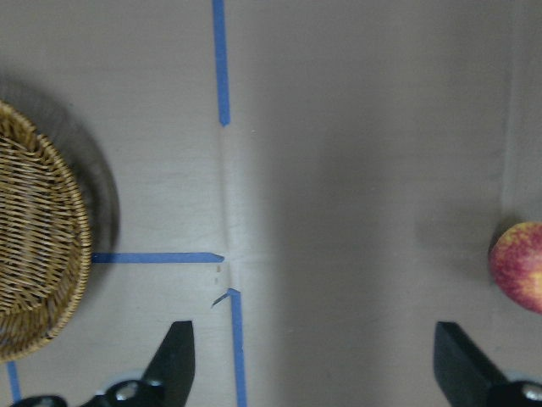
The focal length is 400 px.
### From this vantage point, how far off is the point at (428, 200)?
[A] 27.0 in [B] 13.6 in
B

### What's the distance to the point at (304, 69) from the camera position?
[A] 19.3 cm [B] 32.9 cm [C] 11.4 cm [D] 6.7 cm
B

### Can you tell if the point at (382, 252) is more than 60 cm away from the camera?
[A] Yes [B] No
B

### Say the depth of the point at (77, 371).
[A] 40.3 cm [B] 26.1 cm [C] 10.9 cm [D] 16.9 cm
A

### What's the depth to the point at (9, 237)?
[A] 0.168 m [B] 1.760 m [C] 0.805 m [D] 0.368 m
D

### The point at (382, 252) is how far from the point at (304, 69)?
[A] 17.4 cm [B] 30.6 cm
A

